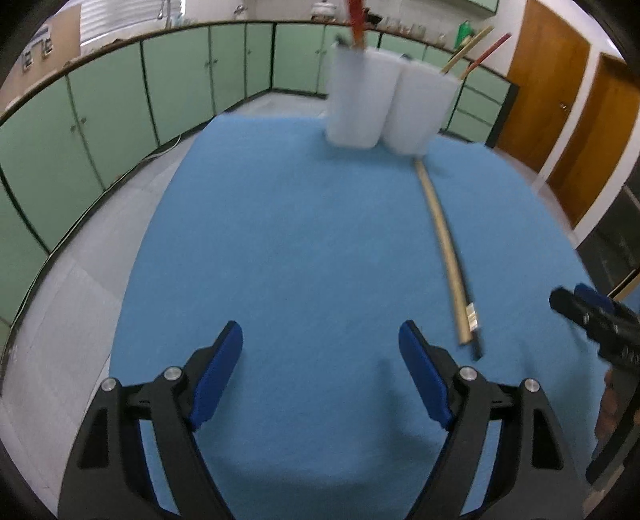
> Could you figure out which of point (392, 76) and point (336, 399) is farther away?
point (392, 76)
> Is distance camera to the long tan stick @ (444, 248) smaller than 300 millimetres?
Yes
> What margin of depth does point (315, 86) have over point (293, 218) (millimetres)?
1639
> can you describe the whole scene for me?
a blue-covered table sits in a kitchen with pale green cabinets and wooden doors. two white cups with sticks in them stand at the far end, and a tan stick and a dark stick lie on the table. black gripper jaws with blue pads reach in from the bottom, and part of another gripper and a hand show at the right.
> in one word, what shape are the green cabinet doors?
rectangular
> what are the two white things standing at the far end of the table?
white cups holding sticks
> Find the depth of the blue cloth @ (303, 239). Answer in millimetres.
176
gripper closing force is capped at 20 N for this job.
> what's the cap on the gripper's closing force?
20 N
